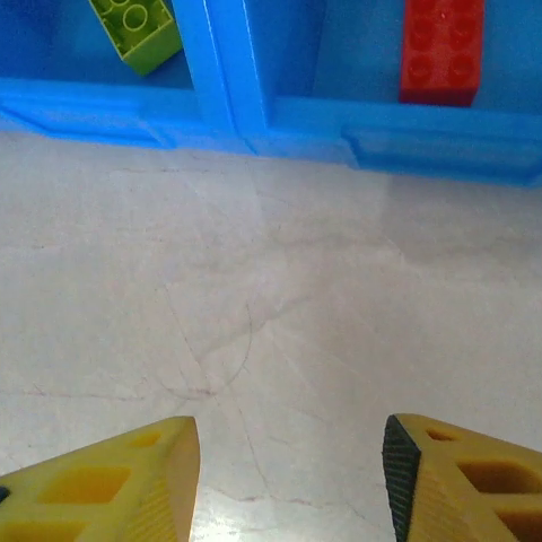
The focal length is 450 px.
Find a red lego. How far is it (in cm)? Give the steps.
Pixel: (442, 28)
Edge pixels: (403, 49), (481, 53)
Span in pixels = sqrt((481 - 403)^2 + (53 - 49)^2) = 78 px
Real span ≈ 3.1 cm
Distance = focal length * real span / span in pixels = 450 * 3.1 / 78 = 17.9 cm
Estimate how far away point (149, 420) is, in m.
0.23
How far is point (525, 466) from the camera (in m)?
0.07
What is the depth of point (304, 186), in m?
0.21
